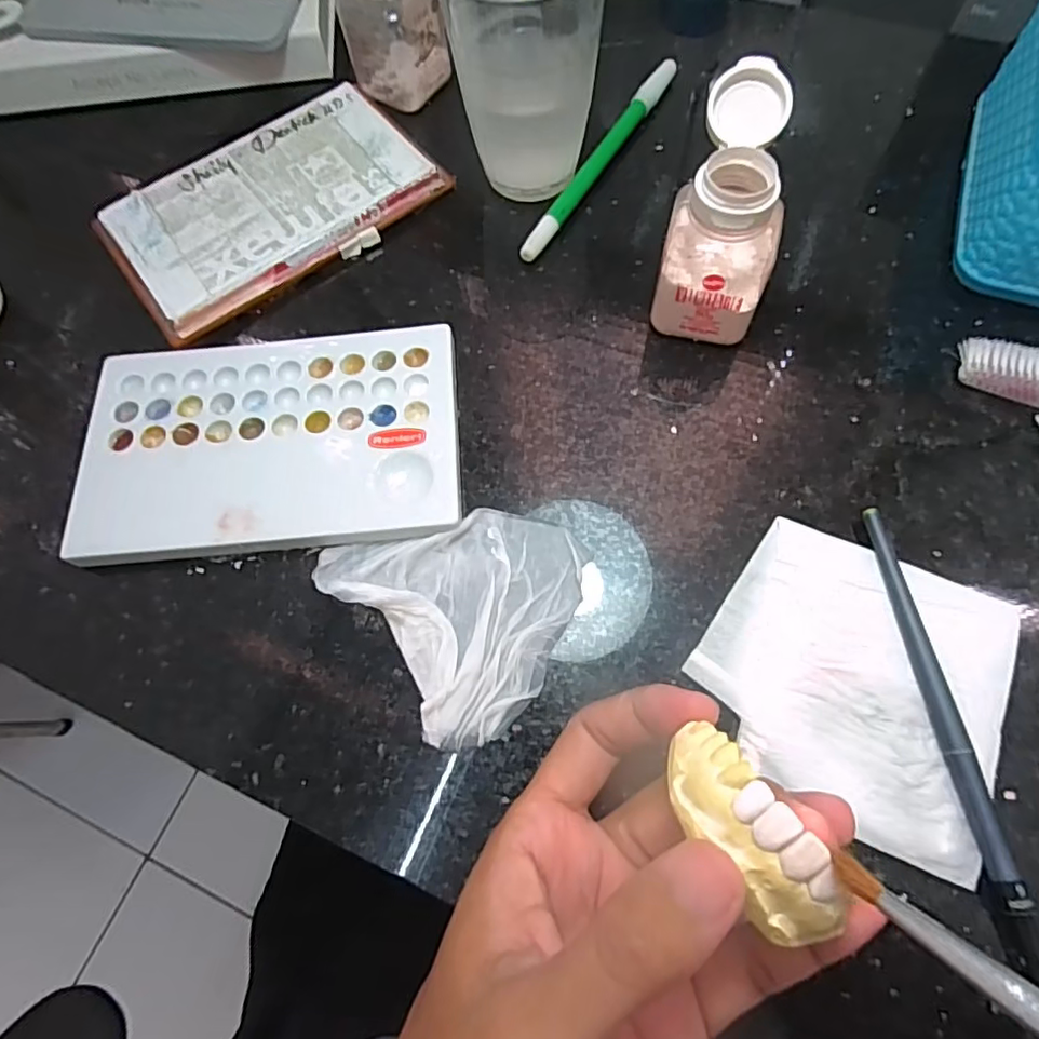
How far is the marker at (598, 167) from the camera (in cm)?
31.1
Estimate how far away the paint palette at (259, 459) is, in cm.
26.0
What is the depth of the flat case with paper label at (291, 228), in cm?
30.7
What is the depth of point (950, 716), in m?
0.207
